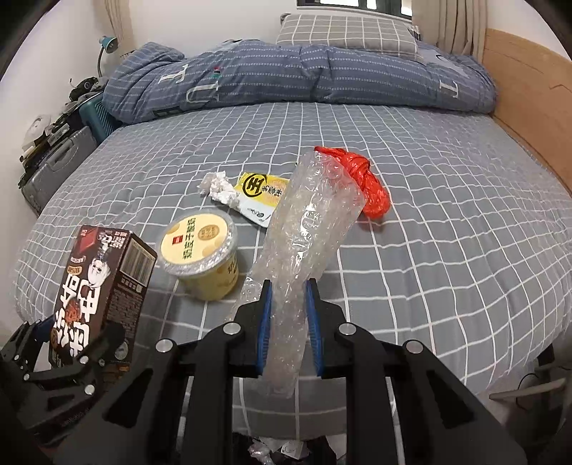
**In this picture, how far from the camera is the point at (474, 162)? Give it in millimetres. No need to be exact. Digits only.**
394

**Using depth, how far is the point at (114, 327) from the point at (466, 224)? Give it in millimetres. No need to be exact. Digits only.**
467

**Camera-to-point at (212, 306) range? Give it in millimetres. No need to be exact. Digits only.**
214

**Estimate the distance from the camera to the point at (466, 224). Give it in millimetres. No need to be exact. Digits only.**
274

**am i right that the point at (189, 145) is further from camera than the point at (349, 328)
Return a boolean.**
True

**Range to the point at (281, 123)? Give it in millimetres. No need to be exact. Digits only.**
556

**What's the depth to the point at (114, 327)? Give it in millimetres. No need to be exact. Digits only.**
130

